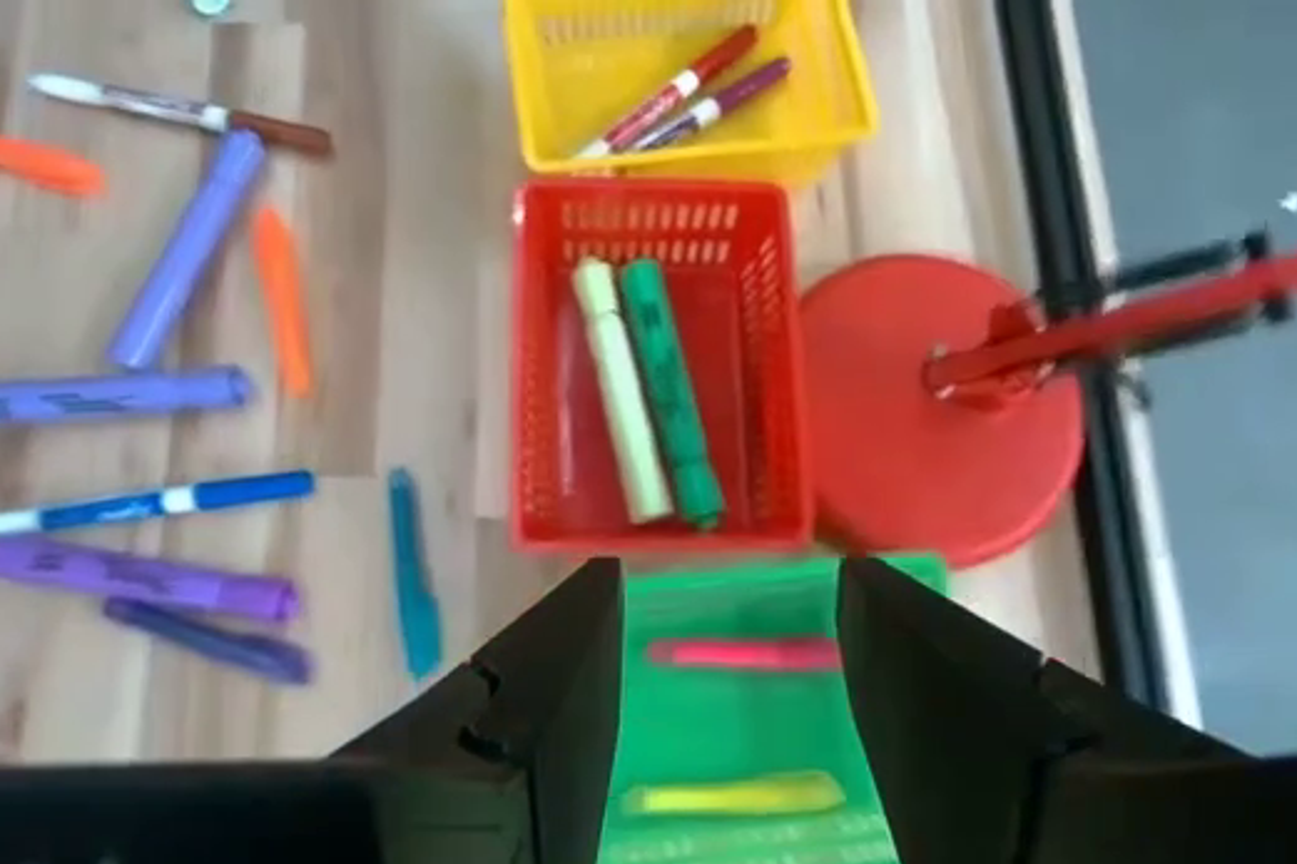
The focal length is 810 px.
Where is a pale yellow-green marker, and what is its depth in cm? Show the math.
Position in the image: (643, 484)
Opposite edges: (590, 259), (652, 518)
Size in pixels = sqrt((652 - 590)^2 + (518 - 259)^2) = 266 px
Physical size: about 11.8 cm
Depth = focal length * physical size / size in pixels = 810 * 11.8 / 266 = 35.9 cm
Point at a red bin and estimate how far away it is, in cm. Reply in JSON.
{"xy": [710, 225], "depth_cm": 35.3}
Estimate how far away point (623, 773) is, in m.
0.330
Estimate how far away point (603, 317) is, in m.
0.355
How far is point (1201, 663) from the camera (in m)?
1.249
